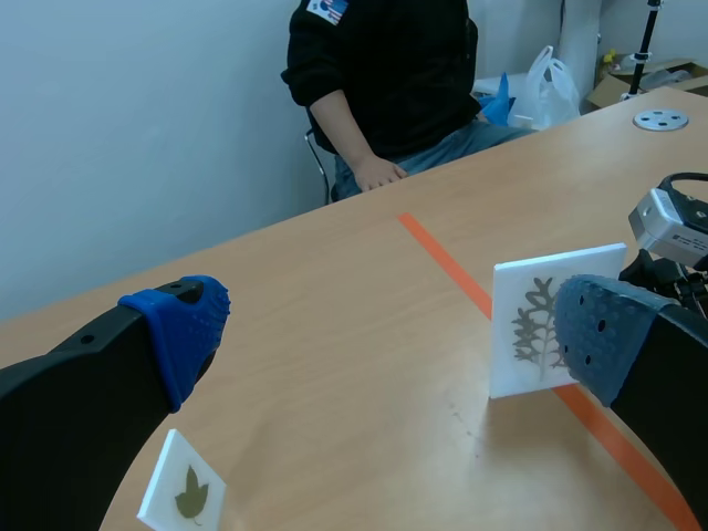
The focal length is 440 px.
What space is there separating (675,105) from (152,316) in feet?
2.98

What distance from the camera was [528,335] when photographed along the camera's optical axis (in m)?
0.34

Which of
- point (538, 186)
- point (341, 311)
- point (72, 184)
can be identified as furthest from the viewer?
point (72, 184)

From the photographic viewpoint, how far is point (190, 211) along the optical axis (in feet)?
3.24

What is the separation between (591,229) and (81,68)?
857 millimetres

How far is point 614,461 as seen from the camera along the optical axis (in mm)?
329

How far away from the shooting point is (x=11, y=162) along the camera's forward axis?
0.75m

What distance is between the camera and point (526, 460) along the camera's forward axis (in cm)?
34.1

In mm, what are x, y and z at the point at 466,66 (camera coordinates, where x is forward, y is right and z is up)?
(1029, 259, 494)

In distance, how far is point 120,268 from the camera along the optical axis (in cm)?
93.7

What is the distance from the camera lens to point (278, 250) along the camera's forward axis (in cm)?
61.0

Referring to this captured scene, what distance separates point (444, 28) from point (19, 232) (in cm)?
93.9

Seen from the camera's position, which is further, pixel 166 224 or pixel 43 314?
pixel 166 224

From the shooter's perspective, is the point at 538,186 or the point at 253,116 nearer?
the point at 538,186

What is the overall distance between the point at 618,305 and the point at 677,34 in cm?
269.0

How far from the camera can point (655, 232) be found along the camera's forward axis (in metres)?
0.27

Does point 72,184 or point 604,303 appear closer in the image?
point 604,303

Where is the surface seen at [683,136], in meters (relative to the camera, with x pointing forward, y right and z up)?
(0.649, 0.492, 0.208)

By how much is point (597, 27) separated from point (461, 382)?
2316 mm

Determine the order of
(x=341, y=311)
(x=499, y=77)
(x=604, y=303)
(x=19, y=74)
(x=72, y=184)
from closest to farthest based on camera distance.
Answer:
1. (x=604, y=303)
2. (x=341, y=311)
3. (x=19, y=74)
4. (x=72, y=184)
5. (x=499, y=77)

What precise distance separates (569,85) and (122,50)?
1.69 metres

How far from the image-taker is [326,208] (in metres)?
0.67

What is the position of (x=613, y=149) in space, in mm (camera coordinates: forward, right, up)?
(657, 390, 189)
